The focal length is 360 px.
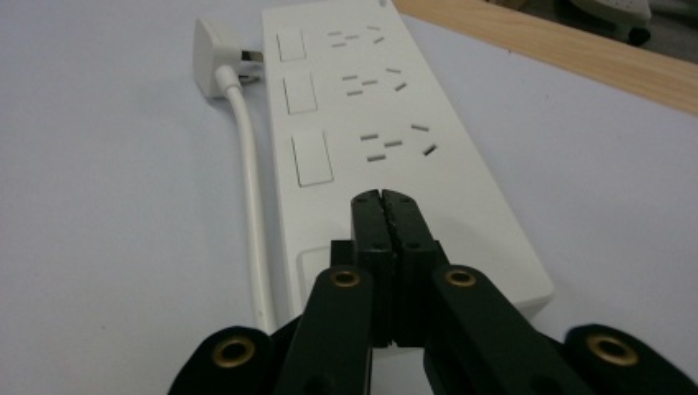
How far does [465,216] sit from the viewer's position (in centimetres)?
13.1

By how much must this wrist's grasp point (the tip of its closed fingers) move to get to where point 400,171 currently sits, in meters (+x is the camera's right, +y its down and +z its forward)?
(0.012, -0.017, 0.032)

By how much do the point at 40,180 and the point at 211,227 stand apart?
0.100 m

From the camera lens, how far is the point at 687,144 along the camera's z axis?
0.598 ft

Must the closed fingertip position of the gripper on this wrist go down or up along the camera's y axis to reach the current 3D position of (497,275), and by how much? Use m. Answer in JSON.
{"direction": "down", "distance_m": 0.019}

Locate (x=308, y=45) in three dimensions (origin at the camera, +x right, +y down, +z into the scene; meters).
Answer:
(-0.022, -0.086, 0.202)

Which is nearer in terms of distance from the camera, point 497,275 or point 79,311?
point 497,275

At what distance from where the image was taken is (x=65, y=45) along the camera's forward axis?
26.0 cm

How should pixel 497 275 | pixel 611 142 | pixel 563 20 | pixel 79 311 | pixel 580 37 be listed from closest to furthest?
pixel 497 275 < pixel 79 311 < pixel 611 142 < pixel 580 37 < pixel 563 20

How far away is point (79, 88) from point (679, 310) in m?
0.330

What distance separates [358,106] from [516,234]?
8.9 centimetres

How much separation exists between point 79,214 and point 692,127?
1.028 feet

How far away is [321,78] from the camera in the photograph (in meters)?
0.183

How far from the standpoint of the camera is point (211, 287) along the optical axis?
5.65 inches

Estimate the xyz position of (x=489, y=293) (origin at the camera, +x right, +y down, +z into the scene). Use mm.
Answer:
(26, 18, 66)

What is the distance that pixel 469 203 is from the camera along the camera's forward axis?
13.4cm

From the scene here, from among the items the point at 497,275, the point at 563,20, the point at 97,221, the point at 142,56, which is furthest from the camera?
the point at 563,20

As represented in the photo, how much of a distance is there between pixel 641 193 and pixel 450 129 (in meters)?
0.096

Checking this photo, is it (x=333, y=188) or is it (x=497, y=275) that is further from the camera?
(x=333, y=188)

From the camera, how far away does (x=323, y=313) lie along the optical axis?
0.202 feet

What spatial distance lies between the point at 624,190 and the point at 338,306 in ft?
0.552

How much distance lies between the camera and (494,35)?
286mm

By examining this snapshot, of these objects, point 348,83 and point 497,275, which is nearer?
point 497,275

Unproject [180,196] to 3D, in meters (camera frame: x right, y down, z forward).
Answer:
(-0.081, 0.000, 0.172)

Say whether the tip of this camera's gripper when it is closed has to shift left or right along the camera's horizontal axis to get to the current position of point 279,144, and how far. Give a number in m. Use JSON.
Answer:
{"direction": "left", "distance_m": 0.039}

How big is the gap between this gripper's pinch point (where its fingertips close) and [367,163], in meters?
0.040

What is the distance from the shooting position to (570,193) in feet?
0.545
